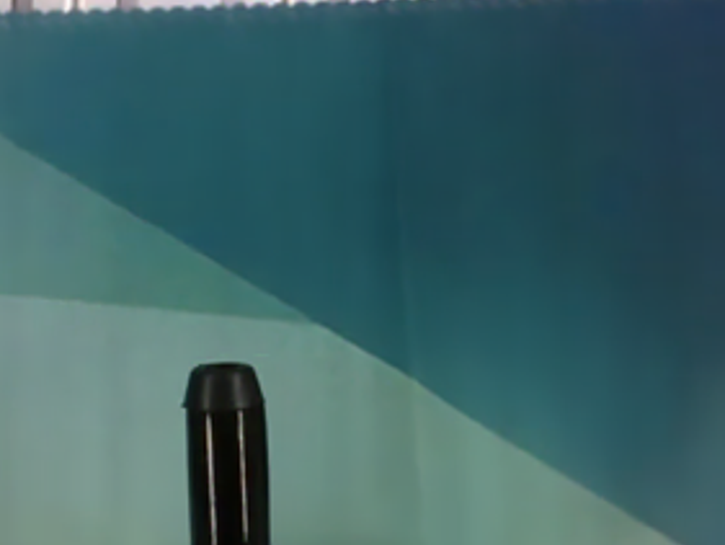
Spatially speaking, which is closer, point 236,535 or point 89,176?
point 236,535

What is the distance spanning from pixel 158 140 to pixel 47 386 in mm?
100

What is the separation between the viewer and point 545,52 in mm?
449

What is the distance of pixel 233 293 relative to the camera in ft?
1.39

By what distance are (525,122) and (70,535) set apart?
0.735 feet

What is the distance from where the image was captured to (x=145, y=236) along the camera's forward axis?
1.394 ft

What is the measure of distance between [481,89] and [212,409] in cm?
30.3

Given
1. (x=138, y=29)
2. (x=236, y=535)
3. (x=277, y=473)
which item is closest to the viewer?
(x=236, y=535)

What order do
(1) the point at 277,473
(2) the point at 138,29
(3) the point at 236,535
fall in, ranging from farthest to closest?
1. (2) the point at 138,29
2. (1) the point at 277,473
3. (3) the point at 236,535

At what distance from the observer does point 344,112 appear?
0.44 metres

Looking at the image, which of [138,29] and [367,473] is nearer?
[367,473]

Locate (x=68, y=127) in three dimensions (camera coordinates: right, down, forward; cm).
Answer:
(-11.0, -5.4, 43.1)

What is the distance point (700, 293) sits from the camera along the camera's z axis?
1.428ft

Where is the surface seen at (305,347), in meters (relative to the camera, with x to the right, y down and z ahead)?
(-0.020, 0.027, 0.421)

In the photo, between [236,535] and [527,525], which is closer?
[236,535]

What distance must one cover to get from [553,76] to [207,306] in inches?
6.09

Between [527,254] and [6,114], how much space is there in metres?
0.20

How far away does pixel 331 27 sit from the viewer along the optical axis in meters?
0.45

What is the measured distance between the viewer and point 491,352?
425mm

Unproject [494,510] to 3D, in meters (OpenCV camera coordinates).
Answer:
(0.046, 0.084, 0.414)

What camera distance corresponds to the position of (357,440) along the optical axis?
0.42 meters

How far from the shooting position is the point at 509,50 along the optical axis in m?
0.45

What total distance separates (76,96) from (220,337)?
10.7 centimetres
